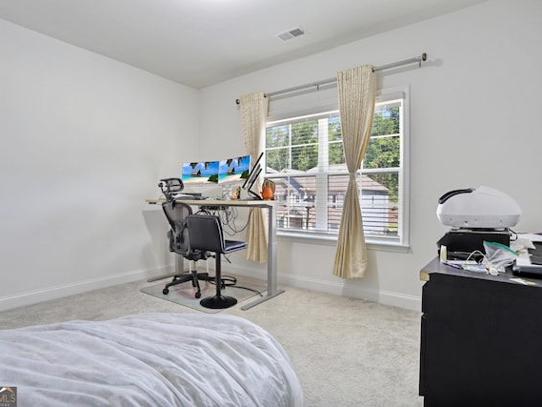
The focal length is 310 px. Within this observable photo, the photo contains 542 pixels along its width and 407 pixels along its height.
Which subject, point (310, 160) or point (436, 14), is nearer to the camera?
point (436, 14)

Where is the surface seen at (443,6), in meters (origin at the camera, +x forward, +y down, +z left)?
(2.60, -1.61, -1.40)

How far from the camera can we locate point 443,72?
2.75 m

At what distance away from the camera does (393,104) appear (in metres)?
3.03

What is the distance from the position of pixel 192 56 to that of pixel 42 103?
1585 millimetres

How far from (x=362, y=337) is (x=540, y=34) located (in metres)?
2.60

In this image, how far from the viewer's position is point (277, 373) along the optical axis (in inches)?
35.4

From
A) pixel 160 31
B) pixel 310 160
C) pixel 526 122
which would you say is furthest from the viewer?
pixel 310 160

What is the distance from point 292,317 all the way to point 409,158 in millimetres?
1775

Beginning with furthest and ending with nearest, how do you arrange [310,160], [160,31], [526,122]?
[310,160] → [160,31] → [526,122]

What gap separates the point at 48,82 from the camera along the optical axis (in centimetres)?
300

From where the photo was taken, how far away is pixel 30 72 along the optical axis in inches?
113

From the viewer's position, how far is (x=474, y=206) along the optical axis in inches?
54.3

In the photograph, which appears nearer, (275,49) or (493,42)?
(493,42)

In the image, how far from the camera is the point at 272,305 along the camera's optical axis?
296cm

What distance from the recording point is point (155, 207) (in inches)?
159

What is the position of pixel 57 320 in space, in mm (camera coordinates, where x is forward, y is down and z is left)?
(2518, 964, 1757)

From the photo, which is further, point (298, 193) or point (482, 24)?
point (298, 193)

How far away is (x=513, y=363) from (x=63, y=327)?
1.45 metres

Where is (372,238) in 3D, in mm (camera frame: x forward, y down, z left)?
(3166, 353, -1017)

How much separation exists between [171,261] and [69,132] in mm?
1994

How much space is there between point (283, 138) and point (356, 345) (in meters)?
2.44

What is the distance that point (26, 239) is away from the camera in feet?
9.44
